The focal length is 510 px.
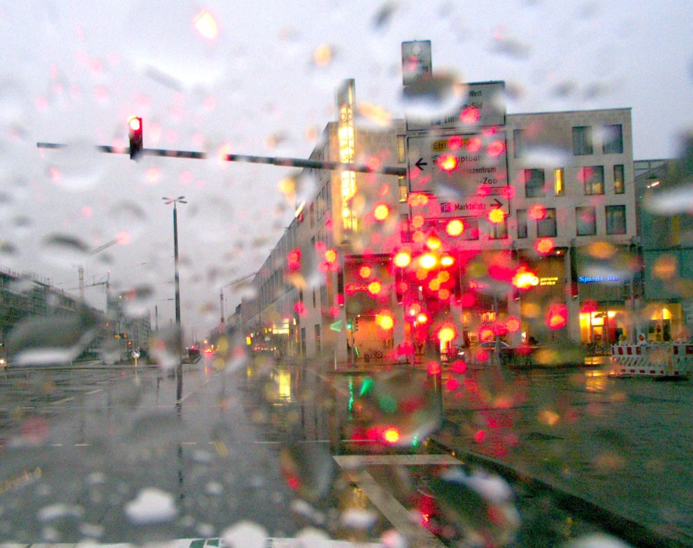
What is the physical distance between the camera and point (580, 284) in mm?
50378

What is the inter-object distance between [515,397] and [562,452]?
6460mm

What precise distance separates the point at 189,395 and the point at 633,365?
1427 cm

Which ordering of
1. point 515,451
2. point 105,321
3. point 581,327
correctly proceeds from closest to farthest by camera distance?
point 515,451 → point 105,321 → point 581,327

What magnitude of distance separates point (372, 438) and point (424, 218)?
5.04 meters

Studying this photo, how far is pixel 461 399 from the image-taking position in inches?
526

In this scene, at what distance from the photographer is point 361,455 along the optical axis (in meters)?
6.94

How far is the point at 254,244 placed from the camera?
56.2 m

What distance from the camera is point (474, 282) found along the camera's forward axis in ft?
161

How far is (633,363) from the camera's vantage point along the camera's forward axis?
61.9 feet

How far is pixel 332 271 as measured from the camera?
1854 inches

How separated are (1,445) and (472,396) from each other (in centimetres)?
1103

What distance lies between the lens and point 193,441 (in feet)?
24.7

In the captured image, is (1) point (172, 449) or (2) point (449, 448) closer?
(1) point (172, 449)

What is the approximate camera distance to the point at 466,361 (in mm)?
28941

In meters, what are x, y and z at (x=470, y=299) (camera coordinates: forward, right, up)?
(52.13, 10.87, -2.53)

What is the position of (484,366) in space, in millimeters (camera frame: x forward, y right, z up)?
(26005, 6198, -4398)

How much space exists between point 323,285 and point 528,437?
43.0 m

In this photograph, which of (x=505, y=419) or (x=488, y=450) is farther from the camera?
(x=505, y=419)

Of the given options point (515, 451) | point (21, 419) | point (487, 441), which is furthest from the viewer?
point (21, 419)

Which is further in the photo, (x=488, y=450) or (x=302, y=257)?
(x=302, y=257)

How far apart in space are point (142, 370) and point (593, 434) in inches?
1350

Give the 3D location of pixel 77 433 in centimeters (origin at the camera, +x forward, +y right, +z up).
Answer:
(769, -455, -263)
